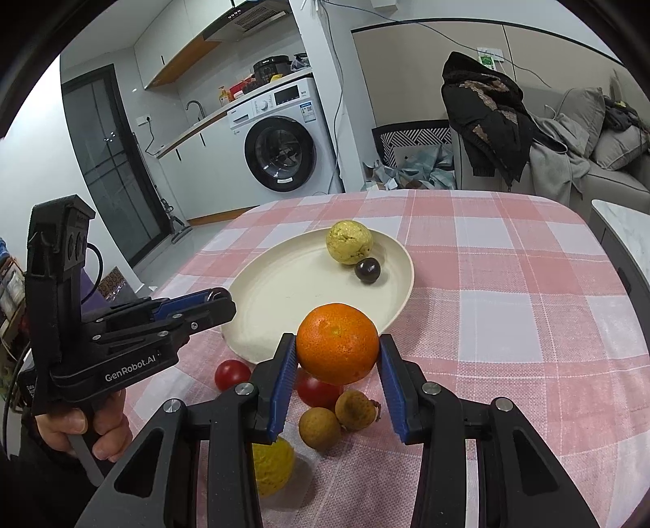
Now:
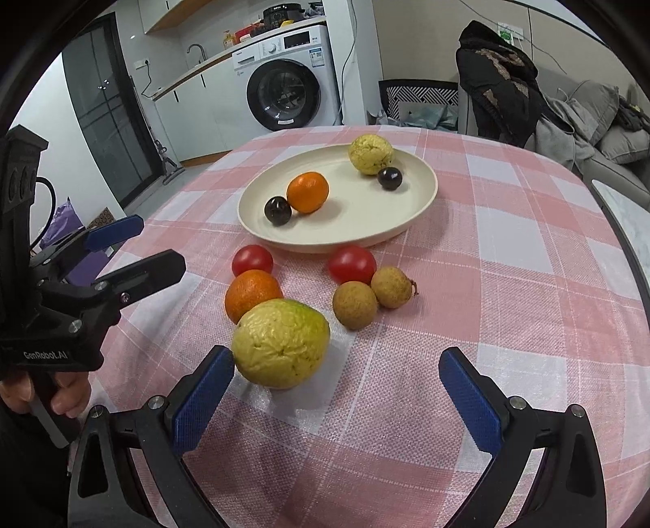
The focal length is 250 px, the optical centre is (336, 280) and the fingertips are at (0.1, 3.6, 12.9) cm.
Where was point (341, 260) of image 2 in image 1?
[307, 386]
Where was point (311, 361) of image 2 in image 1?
[274, 484]
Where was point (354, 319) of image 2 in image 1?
[317, 443]
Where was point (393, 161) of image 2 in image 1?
[371, 247]
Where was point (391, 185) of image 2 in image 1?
[369, 279]
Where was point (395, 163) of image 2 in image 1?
[375, 248]
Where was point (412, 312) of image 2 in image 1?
[378, 430]
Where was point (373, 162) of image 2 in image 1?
[350, 254]
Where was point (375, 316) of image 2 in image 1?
[340, 436]
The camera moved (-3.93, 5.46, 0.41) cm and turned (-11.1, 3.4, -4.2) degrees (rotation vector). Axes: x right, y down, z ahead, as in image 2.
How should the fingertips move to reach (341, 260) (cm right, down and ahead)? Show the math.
In image 1: (307, 386)
Lens distortion: too large to triangulate
Depth ≈ 17.3 cm
Right of the camera = (x - centre x) · depth / focal length = (341 - 336) · 17.3 / 250 = 0.3 cm
Down from the camera = (y - centre y) · depth / focal length = (260 - 280) · 17.3 / 250 = -1.4 cm
Offset = (right, down, depth) - fingertips = (0.3, -1.4, 17.3) - (0.1, 3.6, 12.9) = (0.2, -5.0, 4.4) cm
Would the fingertips close on that exact spot? no
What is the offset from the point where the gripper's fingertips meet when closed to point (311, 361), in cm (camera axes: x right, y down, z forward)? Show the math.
In image 1: (274, 484)
Lens distortion: too large to triangulate
Depth ≈ 12.3 cm
Right of the camera ≈ -1.3 cm
Down from the camera ≈ 4.2 cm
Offset = (right, down, depth) - fingertips = (-1.3, 4.2, 12.3) - (0.1, 3.6, 12.9) = (-1.4, 0.6, -0.6) cm
Would the fingertips close on that exact spot? yes
